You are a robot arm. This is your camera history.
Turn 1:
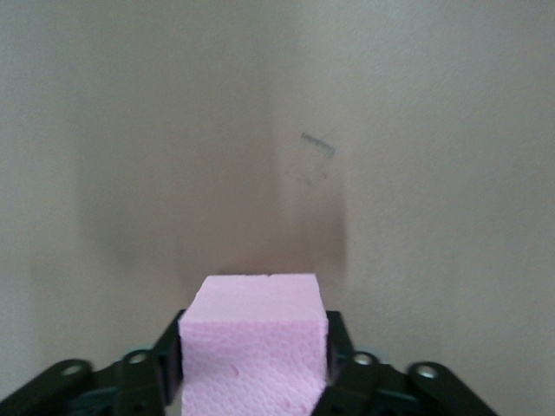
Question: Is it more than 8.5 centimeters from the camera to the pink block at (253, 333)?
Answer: Yes.

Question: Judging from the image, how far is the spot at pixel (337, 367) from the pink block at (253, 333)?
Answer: 3.2 centimeters.

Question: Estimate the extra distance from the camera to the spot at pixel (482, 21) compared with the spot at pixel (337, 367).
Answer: 4.8 centimeters.

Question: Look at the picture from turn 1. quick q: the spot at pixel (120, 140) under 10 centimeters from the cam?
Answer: No.

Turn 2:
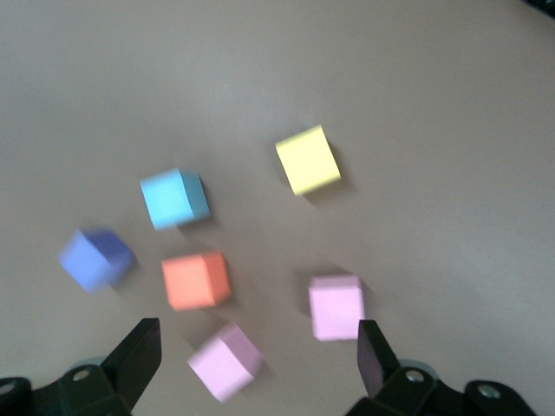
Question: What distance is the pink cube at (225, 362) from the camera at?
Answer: 44.2 centimeters.

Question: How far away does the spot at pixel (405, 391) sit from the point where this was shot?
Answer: 9.7 centimeters.

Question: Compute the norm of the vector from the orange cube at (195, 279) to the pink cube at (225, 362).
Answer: 11.7 centimeters.

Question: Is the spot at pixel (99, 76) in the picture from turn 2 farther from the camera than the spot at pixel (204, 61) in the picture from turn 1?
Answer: Yes.

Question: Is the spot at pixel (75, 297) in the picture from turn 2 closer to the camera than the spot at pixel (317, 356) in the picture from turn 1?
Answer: No.

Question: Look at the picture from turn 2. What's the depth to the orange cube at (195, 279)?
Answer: 44.3 centimeters.

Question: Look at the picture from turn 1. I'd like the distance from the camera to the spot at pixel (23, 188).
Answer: 19.4 centimeters.

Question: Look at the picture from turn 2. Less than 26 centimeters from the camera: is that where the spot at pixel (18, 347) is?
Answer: No.

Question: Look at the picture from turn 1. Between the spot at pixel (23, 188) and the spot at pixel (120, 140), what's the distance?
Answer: 6.6 centimeters.

